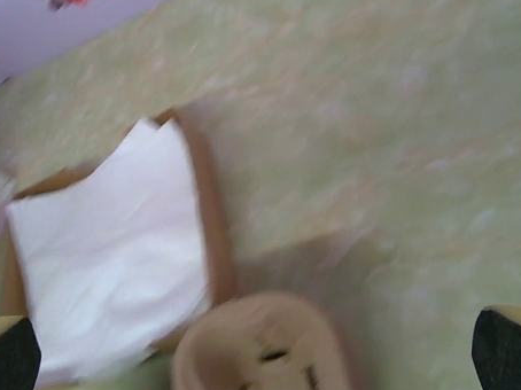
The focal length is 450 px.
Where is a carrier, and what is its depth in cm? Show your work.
Position in the image: (261, 364)
Endpoints: (173, 361), (350, 361)
Span in pixels = 350 - 173 = 177 px
Actual span: about 10.9 cm
Depth = focal length * actual span / span in pixels = 450 * 10.9 / 177 = 27.7 cm
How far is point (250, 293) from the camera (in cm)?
37.1
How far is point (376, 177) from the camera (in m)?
0.371
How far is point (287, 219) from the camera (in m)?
0.388
